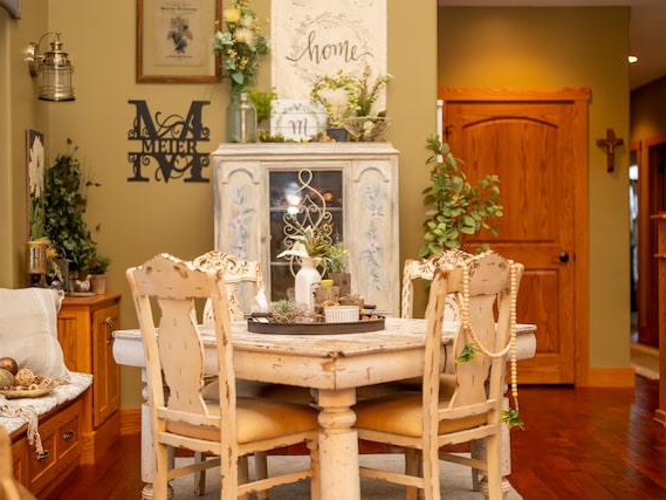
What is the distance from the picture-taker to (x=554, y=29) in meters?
7.31

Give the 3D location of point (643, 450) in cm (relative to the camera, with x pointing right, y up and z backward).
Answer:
(159, -103, -503)

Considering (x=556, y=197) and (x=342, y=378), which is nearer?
(x=342, y=378)

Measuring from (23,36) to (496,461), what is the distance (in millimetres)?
3411

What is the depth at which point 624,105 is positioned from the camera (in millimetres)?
7377

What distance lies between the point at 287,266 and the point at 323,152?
64cm

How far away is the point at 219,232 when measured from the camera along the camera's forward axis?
521 cm

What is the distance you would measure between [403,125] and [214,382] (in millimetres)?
2689

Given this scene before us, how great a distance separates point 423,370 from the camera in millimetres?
3085

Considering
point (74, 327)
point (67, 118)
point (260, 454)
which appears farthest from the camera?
point (67, 118)

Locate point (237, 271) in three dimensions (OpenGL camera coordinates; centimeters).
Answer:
(-44, -10, -446)

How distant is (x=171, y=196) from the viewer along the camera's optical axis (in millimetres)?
5775

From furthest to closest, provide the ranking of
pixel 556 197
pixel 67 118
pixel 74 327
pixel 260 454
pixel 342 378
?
pixel 556 197, pixel 67 118, pixel 74 327, pixel 260 454, pixel 342 378

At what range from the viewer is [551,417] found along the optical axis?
6.04 metres

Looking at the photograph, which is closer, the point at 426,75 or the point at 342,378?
the point at 342,378

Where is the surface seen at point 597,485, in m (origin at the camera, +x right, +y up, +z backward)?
(1.16, -1.03, -4.28)

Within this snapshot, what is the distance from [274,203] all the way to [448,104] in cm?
257

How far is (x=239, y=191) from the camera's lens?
17.1 feet

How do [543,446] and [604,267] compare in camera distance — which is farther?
[604,267]

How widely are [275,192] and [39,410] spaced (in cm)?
188

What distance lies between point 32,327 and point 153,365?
1.40 meters

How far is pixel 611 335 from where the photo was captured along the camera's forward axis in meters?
7.33

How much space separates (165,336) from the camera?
3.12 m
